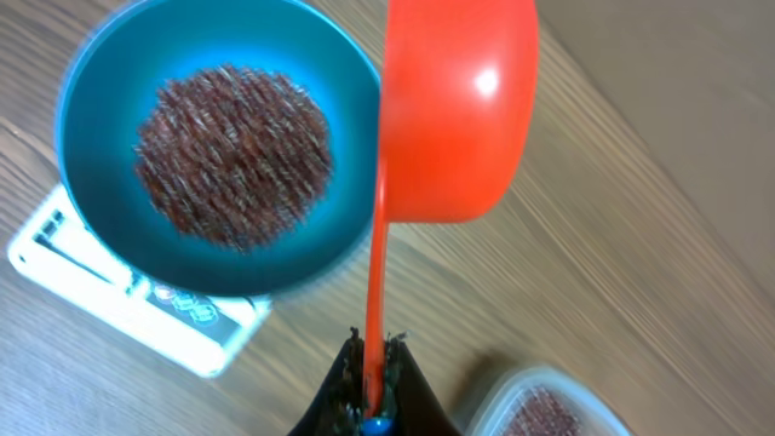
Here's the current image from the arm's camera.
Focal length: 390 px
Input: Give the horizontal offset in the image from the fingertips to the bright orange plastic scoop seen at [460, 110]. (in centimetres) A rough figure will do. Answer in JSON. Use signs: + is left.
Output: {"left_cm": -2}
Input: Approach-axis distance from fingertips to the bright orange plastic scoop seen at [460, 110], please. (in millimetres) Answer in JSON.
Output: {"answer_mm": 19}
